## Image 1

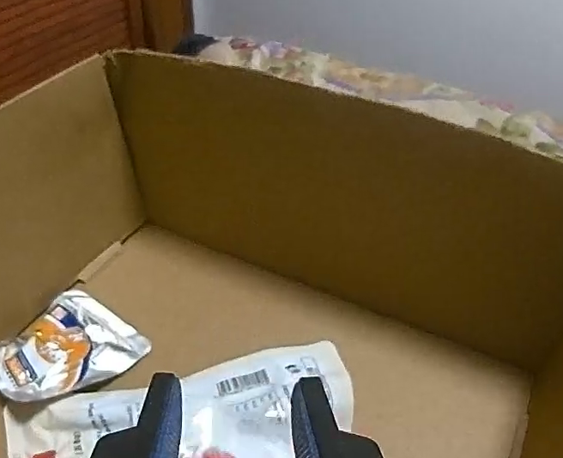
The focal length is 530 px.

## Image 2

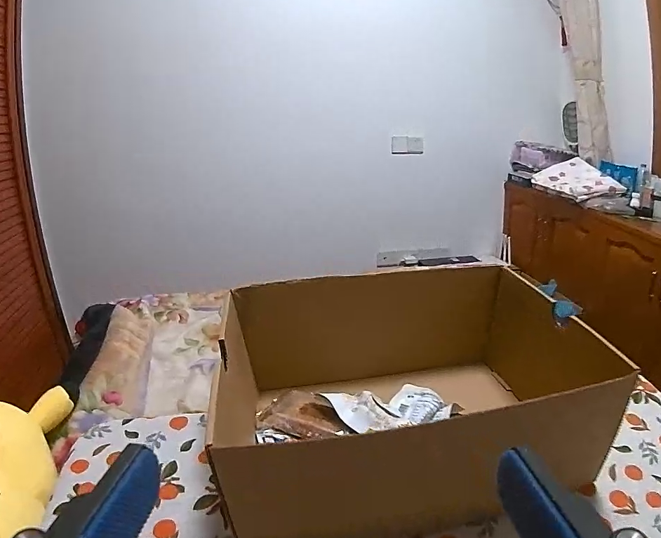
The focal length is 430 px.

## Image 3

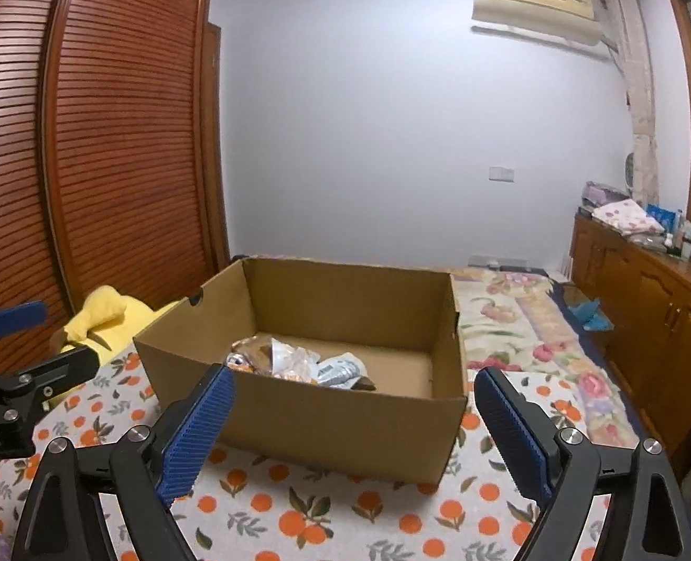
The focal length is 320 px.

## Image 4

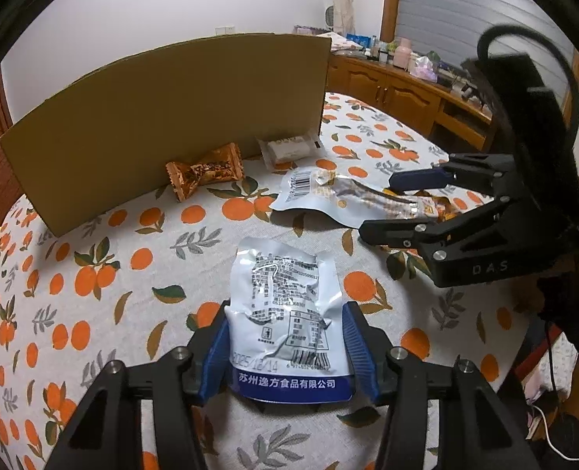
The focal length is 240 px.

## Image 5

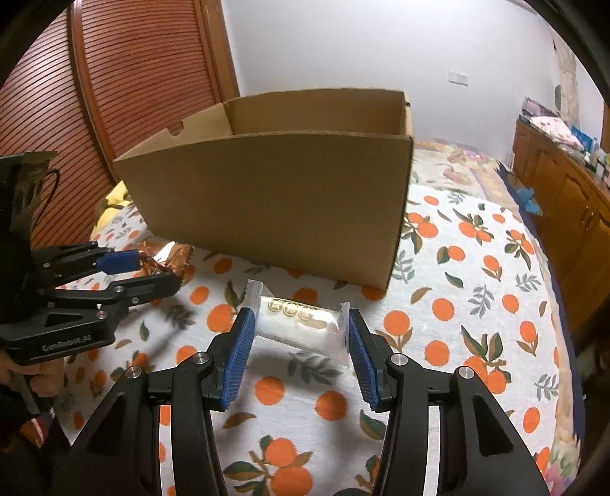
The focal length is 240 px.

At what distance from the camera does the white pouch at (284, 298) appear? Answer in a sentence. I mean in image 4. Its depth is about 0.106 metres.
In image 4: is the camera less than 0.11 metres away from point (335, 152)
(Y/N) N
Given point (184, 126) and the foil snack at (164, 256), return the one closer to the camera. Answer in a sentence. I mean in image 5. It's the foil snack at (164, 256).
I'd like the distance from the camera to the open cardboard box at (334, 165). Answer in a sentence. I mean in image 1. I'd estimate 0.261 metres.
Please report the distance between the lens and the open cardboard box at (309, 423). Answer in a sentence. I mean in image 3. Its depth is about 0.239 metres.
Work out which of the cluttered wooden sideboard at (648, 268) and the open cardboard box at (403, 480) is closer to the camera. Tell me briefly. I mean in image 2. Looks like the open cardboard box.
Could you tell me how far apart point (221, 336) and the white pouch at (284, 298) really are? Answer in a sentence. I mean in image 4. The distance is about 0.033 metres.
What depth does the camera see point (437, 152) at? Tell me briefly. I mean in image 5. Around 0.981 metres.
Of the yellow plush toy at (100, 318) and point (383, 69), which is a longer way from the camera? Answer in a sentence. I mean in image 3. My answer is point (383, 69).
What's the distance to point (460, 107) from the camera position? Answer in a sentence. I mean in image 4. The camera is 0.827 metres from point (460, 107).
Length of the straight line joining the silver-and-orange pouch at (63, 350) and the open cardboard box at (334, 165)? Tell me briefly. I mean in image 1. Estimated: 0.168 metres.
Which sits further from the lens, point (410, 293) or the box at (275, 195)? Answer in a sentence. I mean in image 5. That's point (410, 293).
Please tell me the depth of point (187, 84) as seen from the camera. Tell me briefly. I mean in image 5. 0.812 metres, roughly.
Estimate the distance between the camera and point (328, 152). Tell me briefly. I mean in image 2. About 2.077 metres.
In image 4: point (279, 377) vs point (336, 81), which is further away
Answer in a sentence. Point (336, 81) is farther.
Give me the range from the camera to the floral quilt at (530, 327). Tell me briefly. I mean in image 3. Maybe 0.967 metres.
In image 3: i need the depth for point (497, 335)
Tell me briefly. 0.942 metres.
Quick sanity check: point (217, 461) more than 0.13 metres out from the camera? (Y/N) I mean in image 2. Y
